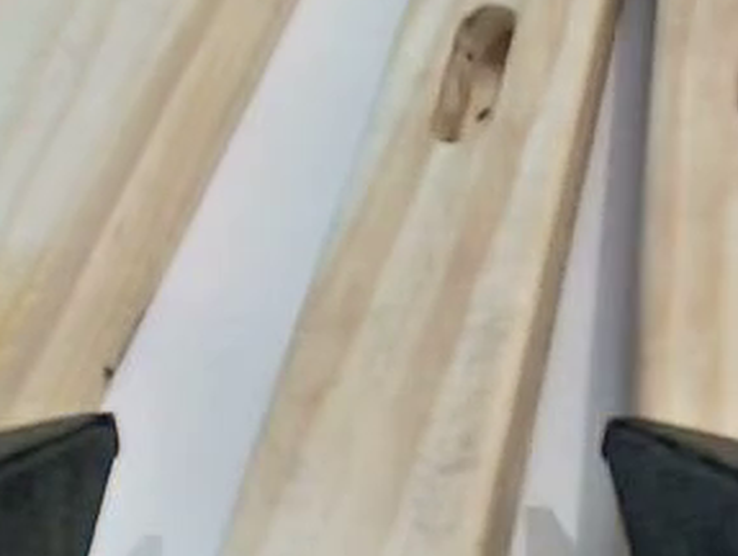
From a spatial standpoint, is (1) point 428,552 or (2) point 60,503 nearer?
(2) point 60,503

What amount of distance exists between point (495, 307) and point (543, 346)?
0.040 ft

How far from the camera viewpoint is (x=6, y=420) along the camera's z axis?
0.444 ft

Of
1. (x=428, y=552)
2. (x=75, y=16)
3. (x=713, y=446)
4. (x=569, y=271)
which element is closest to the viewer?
(x=713, y=446)

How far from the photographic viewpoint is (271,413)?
0.12 meters

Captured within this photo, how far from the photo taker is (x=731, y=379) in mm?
108

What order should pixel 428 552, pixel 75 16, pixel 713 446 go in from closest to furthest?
pixel 713 446 → pixel 428 552 → pixel 75 16

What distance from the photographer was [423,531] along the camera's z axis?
0.10m

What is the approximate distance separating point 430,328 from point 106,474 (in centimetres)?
5.4

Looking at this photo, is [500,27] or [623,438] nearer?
[623,438]

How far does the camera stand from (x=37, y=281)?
15.0cm

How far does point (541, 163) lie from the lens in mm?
133

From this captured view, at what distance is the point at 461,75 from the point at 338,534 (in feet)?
0.30

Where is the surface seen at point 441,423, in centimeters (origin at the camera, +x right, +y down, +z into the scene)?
(1.1, 2.1, 11.2)

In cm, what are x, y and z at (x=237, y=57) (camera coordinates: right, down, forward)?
(-3.0, -4.8, 18.5)

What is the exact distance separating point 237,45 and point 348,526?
0.394 feet

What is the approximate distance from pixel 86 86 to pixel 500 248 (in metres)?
0.10

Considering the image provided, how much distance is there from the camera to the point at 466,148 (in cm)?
14.0

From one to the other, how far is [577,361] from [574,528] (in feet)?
0.09

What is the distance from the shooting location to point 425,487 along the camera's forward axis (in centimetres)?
10.7

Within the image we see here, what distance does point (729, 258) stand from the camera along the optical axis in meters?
0.12

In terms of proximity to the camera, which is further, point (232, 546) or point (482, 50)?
point (482, 50)

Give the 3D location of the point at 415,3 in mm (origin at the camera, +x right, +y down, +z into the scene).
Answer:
(9, -53, 166)
